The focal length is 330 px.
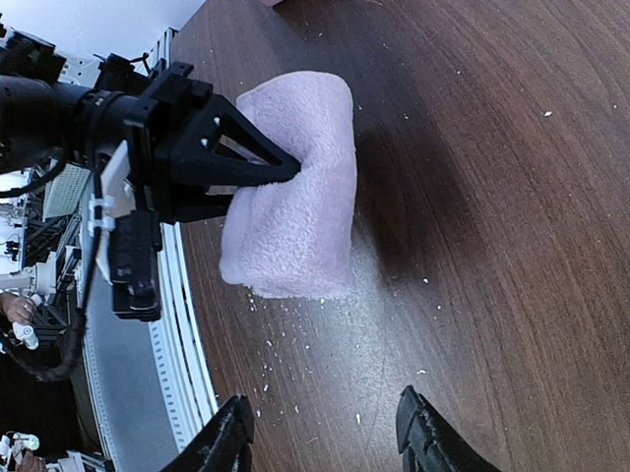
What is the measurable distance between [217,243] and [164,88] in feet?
0.770

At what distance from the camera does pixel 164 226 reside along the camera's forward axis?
0.453 meters

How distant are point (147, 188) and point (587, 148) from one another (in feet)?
0.934

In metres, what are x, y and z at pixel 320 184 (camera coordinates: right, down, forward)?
(0.000, -0.027, 0.184)

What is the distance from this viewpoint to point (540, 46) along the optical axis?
190mm

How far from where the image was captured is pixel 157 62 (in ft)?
1.916

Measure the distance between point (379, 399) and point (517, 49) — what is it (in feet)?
0.967

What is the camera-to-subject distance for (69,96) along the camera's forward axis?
16.2 centimetres

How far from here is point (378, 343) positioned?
24.3 cm

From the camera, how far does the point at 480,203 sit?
0.695ft

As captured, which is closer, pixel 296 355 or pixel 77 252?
pixel 296 355

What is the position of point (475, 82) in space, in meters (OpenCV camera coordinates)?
(0.121, -0.118, 0.221)

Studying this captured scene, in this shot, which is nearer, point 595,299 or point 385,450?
point 595,299

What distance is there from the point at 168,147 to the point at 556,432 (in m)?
0.297

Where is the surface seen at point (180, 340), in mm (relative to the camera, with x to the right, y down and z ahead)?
(-183, 140, 398)

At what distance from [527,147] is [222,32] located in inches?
18.76

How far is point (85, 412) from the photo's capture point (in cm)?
67.0

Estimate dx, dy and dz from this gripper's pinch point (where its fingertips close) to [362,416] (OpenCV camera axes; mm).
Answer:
(33, 92, 148)

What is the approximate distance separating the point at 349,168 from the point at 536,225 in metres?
0.129

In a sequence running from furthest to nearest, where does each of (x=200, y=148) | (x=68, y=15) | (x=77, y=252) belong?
(x=77, y=252)
(x=68, y=15)
(x=200, y=148)

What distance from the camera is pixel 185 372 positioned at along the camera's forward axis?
0.384 meters

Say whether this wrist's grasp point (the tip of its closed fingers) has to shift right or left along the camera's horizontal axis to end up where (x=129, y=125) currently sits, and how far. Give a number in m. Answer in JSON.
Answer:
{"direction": "left", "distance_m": 0.099}

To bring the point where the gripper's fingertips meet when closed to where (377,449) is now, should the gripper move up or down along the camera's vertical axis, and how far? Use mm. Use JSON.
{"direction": "down", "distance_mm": 119}

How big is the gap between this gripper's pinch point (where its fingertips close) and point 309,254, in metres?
0.091

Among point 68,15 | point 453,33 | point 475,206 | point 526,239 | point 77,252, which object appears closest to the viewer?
point 526,239

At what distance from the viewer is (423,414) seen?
0.252 ft

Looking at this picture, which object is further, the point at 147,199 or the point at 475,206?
the point at 475,206
